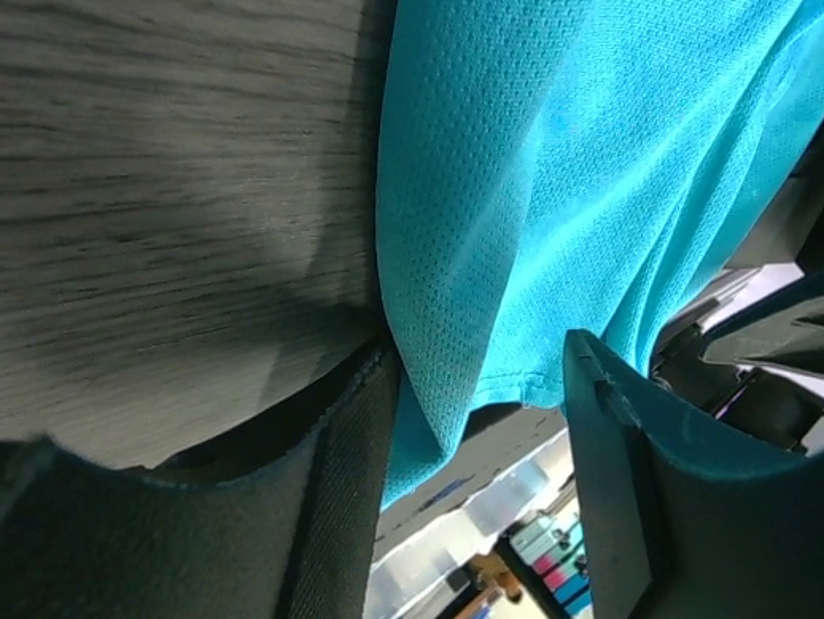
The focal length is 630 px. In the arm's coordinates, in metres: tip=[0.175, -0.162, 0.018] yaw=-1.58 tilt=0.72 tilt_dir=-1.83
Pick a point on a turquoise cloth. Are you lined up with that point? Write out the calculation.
Turquoise cloth: at (627, 43)
Going straight down, the gripper lands at: (455, 300)
Error right in the image: about 0.042 m
Error up in the image: about 0.056 m
Image right, in the arm's axes = (cos(yaw), sin(yaw)) = (cos(-1.58), sin(-1.58)) = (-0.009, -1.000)
Image up, in the arm's axes = (-sin(yaw), cos(yaw)) = (1.000, -0.009)
Move = error right * image right + error up * image up = 0.042 * (-0.009, -1.000) + 0.056 * (1.000, -0.009) = (0.056, -0.043) m
Target = tip + move = (0.175, -0.162) + (0.056, -0.043) = (0.231, -0.205) m
Length of the move = sqrt(0.056^2 + (-0.043)^2) = 0.071 m
Lined up (within 0.02 m)? 0.071 >= 0.02, so no
